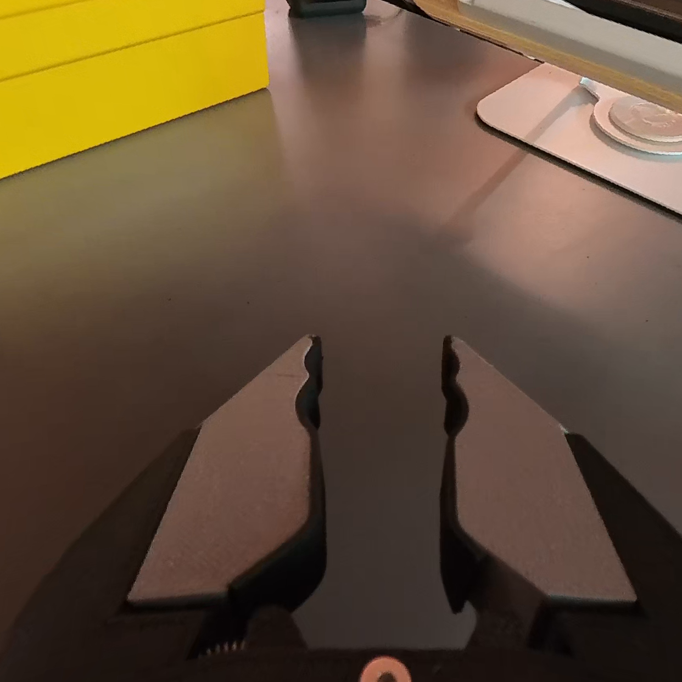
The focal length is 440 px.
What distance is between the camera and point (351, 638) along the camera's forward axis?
141 millimetres

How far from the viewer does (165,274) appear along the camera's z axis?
0.846 ft

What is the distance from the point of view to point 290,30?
46.0 centimetres

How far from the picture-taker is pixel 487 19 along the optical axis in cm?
25.3

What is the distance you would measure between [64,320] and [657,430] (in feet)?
0.947

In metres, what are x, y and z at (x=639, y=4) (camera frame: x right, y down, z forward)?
(0.143, -0.157, 0.212)

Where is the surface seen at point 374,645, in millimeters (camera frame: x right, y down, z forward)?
(12, 104, 140)

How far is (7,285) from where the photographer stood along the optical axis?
25.6 cm

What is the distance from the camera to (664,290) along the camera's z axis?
23.3cm

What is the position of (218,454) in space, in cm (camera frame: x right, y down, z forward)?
(-2.3, 2.3, 8.8)

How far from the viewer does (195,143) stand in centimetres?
34.0

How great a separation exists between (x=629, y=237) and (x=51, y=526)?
328mm

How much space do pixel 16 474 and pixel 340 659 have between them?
190 millimetres

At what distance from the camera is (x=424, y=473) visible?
17.7 centimetres

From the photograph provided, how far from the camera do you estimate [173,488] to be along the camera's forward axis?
0.080 meters
